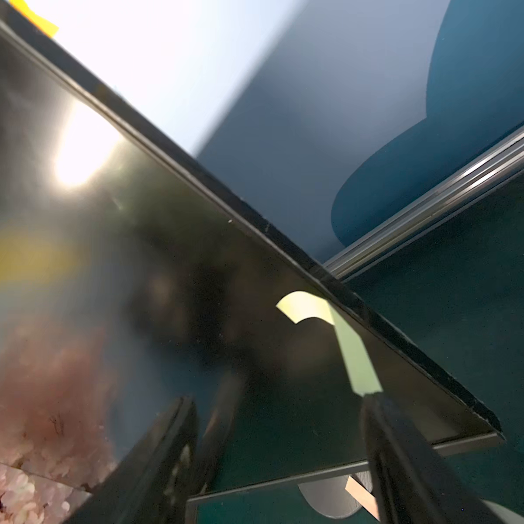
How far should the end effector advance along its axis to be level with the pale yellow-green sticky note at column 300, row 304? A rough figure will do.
About 0.06 metres.
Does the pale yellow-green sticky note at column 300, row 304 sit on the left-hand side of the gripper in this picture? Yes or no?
No.
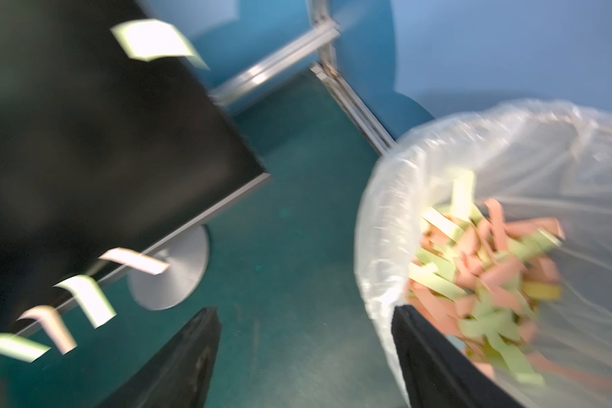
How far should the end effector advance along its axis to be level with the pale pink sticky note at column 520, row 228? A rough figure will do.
About 0.18 metres.
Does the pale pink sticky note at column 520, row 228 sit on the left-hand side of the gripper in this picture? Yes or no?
No.
